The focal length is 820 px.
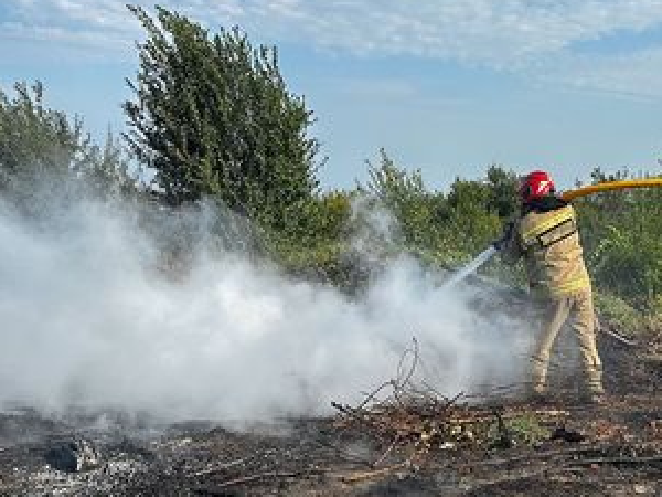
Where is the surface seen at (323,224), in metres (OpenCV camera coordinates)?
(-0.11, -0.39, 13.90)

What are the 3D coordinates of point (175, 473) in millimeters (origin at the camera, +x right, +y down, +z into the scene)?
(-1106, 1615, 5852)

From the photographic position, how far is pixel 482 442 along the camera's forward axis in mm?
6306

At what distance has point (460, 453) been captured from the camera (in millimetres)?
6141

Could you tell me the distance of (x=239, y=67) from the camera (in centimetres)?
1326

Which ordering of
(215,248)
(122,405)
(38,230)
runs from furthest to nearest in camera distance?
1. (215,248)
2. (38,230)
3. (122,405)

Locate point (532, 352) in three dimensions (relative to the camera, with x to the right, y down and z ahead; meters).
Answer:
(2.01, 1.03, 7.91)

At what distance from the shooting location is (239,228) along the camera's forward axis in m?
12.9

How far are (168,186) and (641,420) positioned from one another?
28.9 feet

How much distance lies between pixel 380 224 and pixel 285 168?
5.71 ft

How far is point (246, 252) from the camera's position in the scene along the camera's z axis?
1236 cm

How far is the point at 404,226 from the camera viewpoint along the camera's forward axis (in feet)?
42.2

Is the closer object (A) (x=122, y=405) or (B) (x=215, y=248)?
(A) (x=122, y=405)

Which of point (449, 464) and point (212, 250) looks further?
point (212, 250)

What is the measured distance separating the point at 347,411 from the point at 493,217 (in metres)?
10.2

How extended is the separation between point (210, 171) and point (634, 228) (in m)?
6.83

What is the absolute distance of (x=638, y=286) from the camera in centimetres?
1289

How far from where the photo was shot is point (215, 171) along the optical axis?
13164 millimetres

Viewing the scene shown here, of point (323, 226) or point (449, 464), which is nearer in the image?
point (449, 464)

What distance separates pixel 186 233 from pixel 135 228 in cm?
172

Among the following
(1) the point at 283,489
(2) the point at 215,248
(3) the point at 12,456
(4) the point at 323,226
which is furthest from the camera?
(4) the point at 323,226

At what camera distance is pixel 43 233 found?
9885mm

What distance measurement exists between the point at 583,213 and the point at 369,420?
9258 mm
